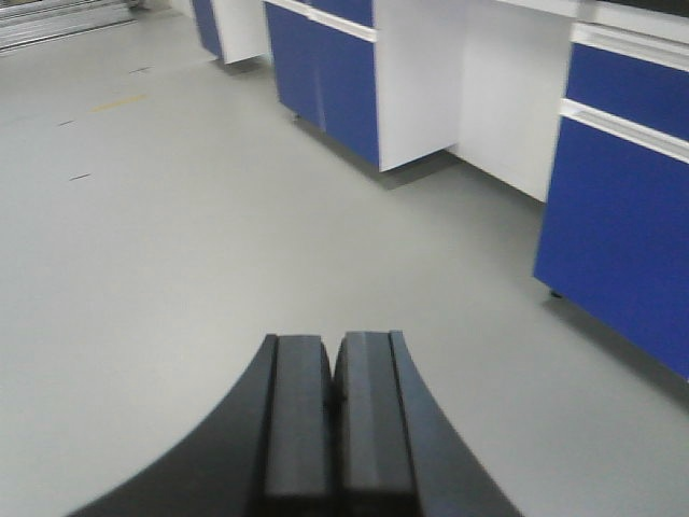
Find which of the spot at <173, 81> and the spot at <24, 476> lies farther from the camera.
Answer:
The spot at <173, 81>
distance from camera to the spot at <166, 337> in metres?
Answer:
1.35 m
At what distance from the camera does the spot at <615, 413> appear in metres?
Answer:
1.05 m
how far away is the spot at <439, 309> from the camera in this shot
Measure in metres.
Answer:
1.33 m
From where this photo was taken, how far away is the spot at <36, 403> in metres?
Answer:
1.22 m
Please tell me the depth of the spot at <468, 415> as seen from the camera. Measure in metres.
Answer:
1.09 m
